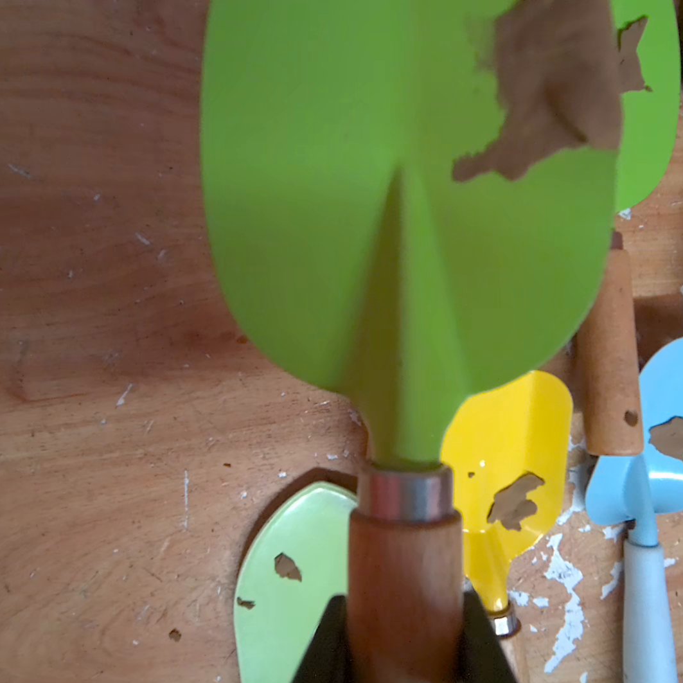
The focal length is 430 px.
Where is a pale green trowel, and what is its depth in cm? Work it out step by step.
Location: (288, 601)
Edges: (239, 673), (343, 487)
Apparent size = sqrt((343 - 239)**2 + (673 - 487)**2) = 213 px
Physical size ~ 8.3 cm
Distance = focal length * physical size / apparent size = 430 * 8.3 / 213 = 16.8 cm
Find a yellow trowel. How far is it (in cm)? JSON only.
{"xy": [507, 453], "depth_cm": 19.0}
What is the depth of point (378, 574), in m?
0.07
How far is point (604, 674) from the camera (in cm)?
23.4
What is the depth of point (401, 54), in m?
0.08
